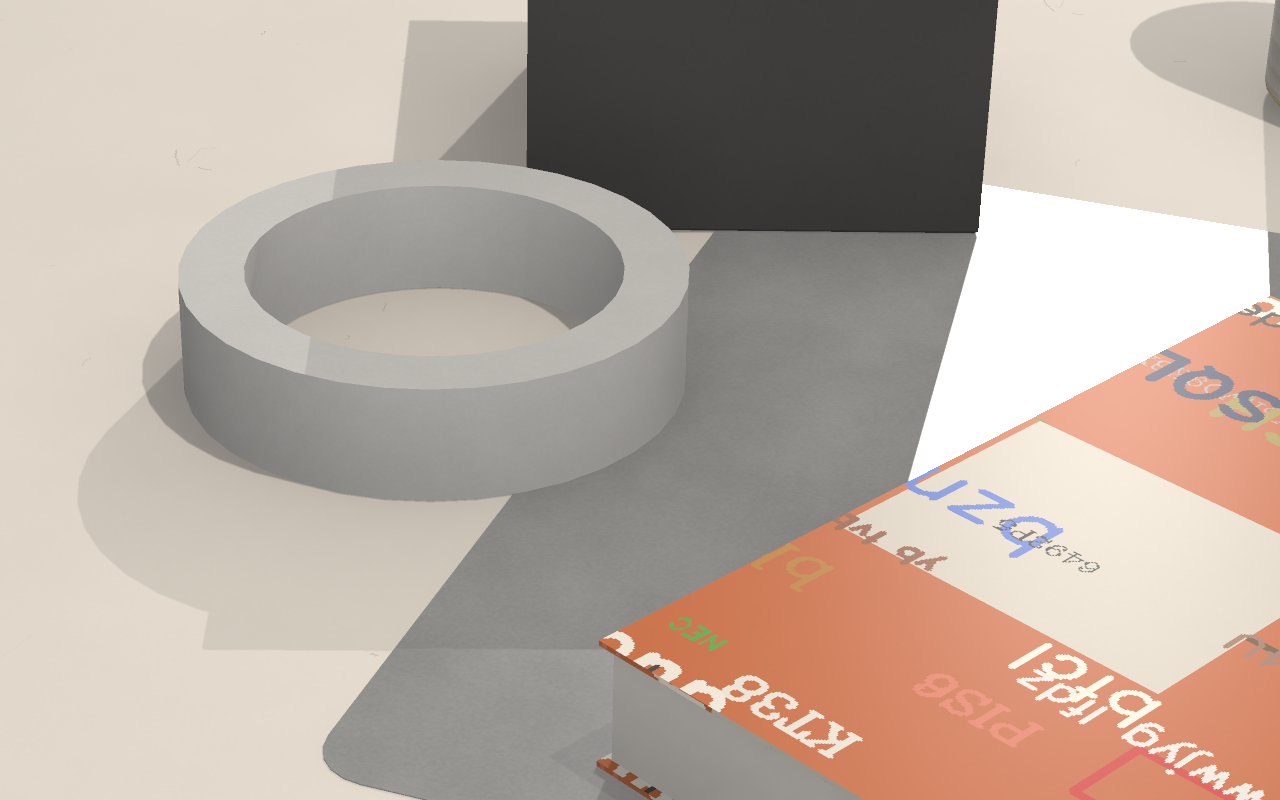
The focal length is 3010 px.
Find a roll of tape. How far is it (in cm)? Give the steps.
Location: (433, 402)
Edges: (181, 330), (686, 330)
Apparent size = 686 - 181 = 505 px
Actual size: about 9.9 cm
Depth = focal length * actual size / apparent size = 3010 * 9.9 / 505 = 59.0 cm
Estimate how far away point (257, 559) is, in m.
0.550
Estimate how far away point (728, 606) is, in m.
0.494
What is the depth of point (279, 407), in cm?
56.8
